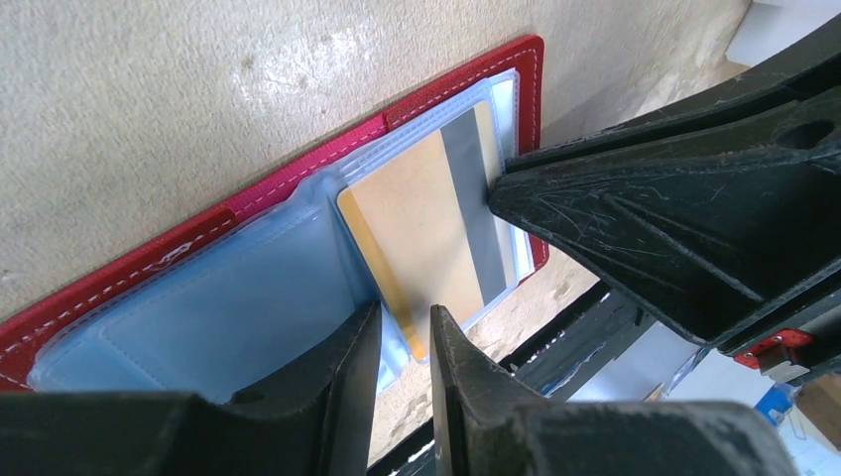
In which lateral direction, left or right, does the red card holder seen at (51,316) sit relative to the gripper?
Left
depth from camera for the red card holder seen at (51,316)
0.089 meters
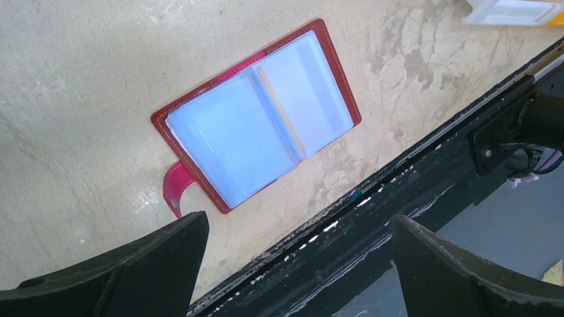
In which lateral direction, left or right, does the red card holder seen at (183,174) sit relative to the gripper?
Left
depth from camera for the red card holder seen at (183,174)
0.260 meters
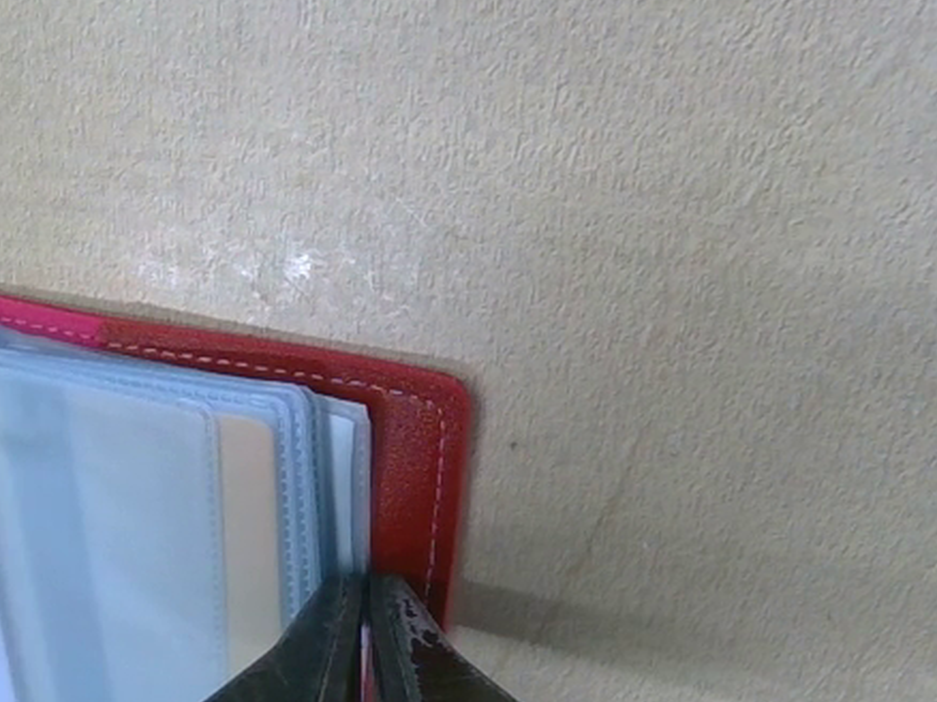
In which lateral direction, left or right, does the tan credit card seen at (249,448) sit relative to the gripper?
Left
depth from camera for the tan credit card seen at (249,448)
0.137 meters
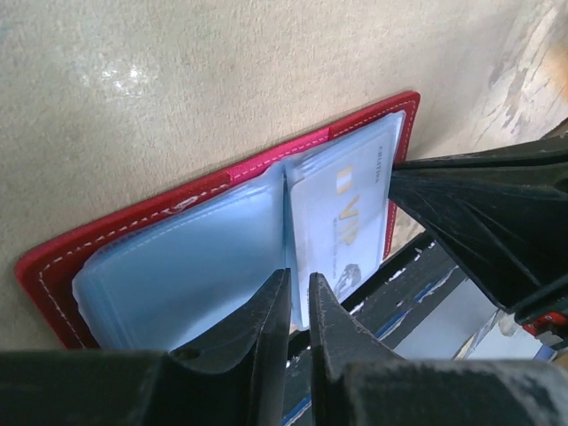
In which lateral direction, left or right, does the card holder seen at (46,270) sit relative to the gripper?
Left
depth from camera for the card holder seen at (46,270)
0.092 meters
